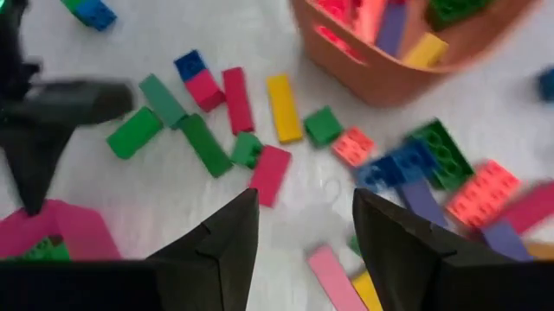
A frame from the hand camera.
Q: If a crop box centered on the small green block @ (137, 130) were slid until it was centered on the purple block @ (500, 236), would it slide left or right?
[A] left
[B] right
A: [B]
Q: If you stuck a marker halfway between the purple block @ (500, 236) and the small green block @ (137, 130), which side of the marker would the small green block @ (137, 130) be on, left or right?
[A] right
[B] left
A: [B]
